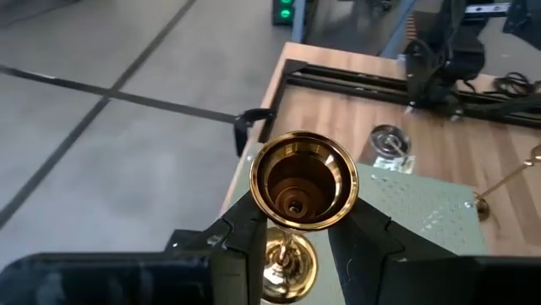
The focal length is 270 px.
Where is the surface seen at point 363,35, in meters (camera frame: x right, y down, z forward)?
(0.739, -0.970, 2.214)

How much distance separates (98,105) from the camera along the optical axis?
179.9cm

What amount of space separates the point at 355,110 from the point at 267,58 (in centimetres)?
163.9

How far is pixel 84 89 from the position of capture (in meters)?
1.887

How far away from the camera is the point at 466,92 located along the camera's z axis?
683 millimetres

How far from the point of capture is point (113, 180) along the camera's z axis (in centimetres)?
148.3

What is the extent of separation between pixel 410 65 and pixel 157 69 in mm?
1842

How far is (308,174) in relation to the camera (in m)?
0.103

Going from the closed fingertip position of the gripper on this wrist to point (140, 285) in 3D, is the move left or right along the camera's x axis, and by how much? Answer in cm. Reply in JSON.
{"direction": "left", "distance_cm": 2.8}

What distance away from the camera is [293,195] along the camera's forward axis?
106 millimetres

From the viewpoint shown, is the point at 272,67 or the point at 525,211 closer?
the point at 525,211

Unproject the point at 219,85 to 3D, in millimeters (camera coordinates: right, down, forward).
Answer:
(-377, -490, 1958)

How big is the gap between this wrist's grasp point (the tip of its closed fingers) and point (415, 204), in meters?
0.309

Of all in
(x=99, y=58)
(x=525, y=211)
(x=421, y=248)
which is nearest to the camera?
(x=421, y=248)

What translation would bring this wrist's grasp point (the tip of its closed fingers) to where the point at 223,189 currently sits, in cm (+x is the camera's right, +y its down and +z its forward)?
(-27.1, 16.7, 136.7)

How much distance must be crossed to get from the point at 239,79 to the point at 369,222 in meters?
2.033

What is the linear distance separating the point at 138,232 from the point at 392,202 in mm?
1296

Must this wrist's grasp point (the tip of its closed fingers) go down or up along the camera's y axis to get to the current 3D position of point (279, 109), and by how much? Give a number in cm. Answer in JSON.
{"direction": "up", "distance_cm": 12.7}

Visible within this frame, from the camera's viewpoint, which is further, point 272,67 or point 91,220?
point 272,67

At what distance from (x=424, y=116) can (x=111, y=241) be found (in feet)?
4.572

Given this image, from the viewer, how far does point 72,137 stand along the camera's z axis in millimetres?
1636

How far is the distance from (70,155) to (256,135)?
148.8 cm

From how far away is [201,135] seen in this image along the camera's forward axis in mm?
1687

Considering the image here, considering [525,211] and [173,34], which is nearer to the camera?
[525,211]

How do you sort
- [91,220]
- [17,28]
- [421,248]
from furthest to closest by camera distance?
[17,28] > [91,220] > [421,248]

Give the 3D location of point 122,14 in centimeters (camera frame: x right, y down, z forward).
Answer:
(-135.9, -126.5, 245.5)

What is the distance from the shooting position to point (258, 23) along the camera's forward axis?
2.438m
